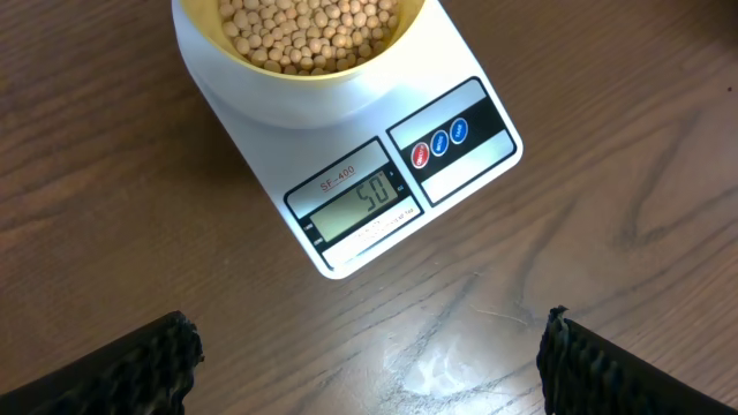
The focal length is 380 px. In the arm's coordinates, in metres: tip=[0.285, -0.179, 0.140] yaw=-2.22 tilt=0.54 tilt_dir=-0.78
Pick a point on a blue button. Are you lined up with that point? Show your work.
Blue button: at (459, 127)
Where the gripper would land: (352, 277)
Offset right in the image ≈ 0.063 m
Offset up in the image ≈ 0.093 m
Image right, in the arm's axes = (cos(yaw), sin(yaw)) = (cos(-2.22), sin(-2.22)) = (-0.605, -0.797)
Image up, in the arm's axes = (-sin(yaw), cos(yaw)) = (0.797, -0.605)
Move = offset right × image right + offset up × image up = 0.063 × (-0.605, -0.797) + 0.093 × (0.797, -0.605) = (0.036, -0.106) m
New position = tip + move = (0.285, -0.179) + (0.036, -0.106) = (0.321, -0.285) m
Length of the move = √(0.036² + (-0.106)²) = 0.112 m
Lined up (within 0.02 m)? 0.112 ≥ 0.02, so no
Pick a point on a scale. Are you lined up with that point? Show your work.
Scale: at (364, 176)
Where the gripper would land: (352, 277)
Offset right in the image ≈ 0.006 m
Offset up in the image ≈ 0.062 m
Image right, in the arm's axes = (cos(yaw), sin(yaw)) = (cos(-2.22), sin(-2.22)) = (-0.605, -0.797)
Image up, in the arm's axes = (-sin(yaw), cos(yaw)) = (0.797, -0.605)
Move = offset right × image right + offset up × image up = 0.006 × (-0.605, -0.797) + 0.062 × (0.797, -0.605) = (0.046, -0.042) m
New position = tip + move = (0.285, -0.179) + (0.046, -0.042) = (0.331, -0.221) m
Length of the move = √(0.046² + (-0.042)²) = 0.062 m
Lined up (within 0.02 m)? 0.062 ≥ 0.02, so no
